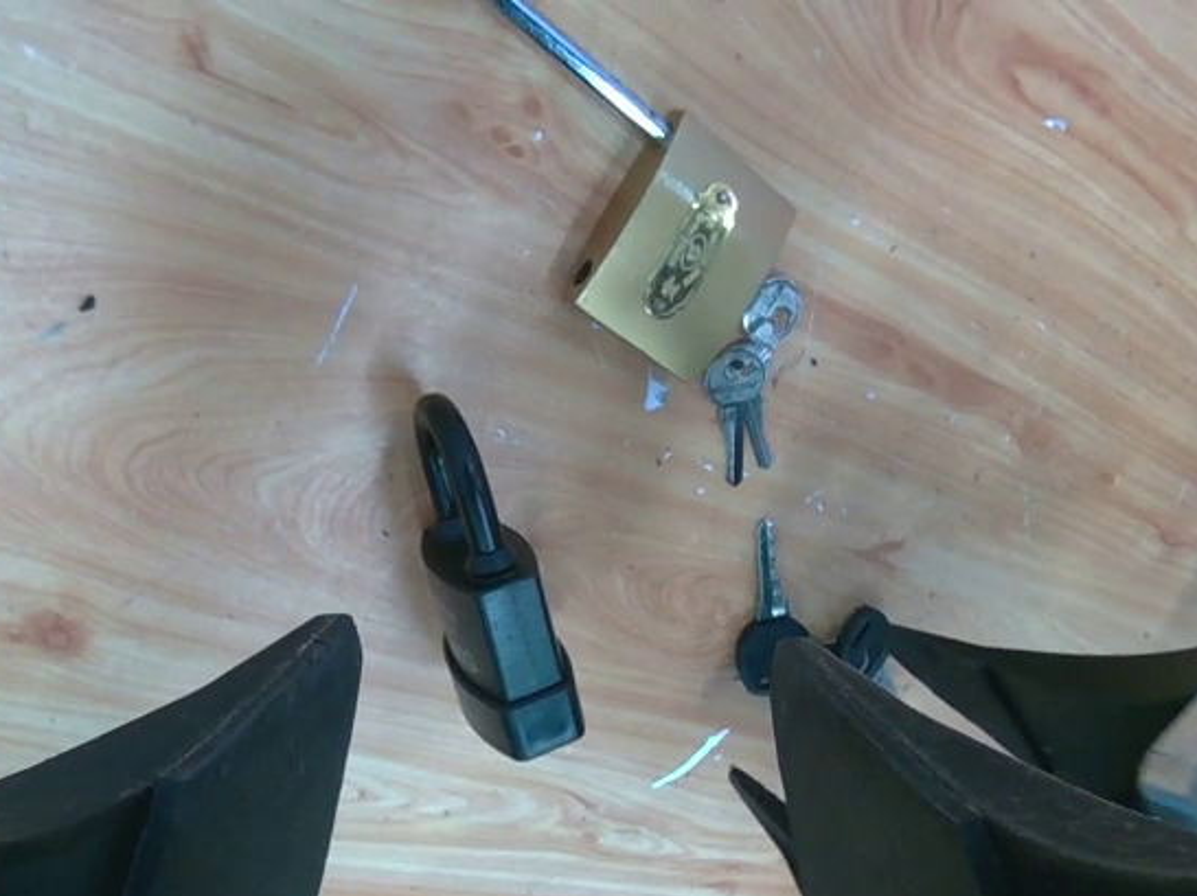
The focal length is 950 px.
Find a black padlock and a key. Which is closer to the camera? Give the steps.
Black padlock: pixel (507, 662), depth ≈ 22.6 cm
Key: pixel (739, 371), depth ≈ 28.2 cm
Depths: 22.6 < 28.2
Closer to the camera: black padlock
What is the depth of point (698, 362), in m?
0.262
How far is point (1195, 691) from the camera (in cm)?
19.7
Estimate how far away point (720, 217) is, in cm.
24.8
